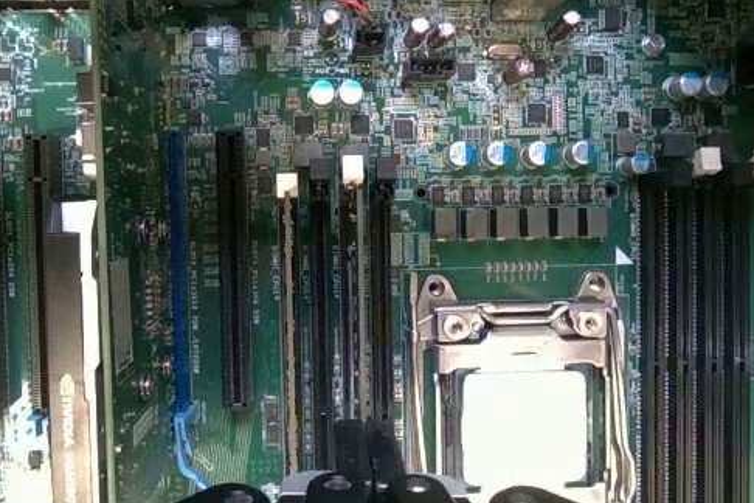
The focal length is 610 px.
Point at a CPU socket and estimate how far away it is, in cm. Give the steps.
Position in the image: (520, 415)
Edges: (436, 398), (624, 394)
Span in the image = sqrt((624 - 436)^2 + (398 - 394)^2) = 188 px
Physical span: about 6.6 cm
Distance from the camera = focal length * physical span / span in the image = 610 * 6.6 / 188 = 21.4 cm
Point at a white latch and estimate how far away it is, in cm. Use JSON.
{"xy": [351, 168], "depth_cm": 18.8}
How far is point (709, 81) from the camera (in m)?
0.20
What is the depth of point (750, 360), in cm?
21.2
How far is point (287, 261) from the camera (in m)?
0.19
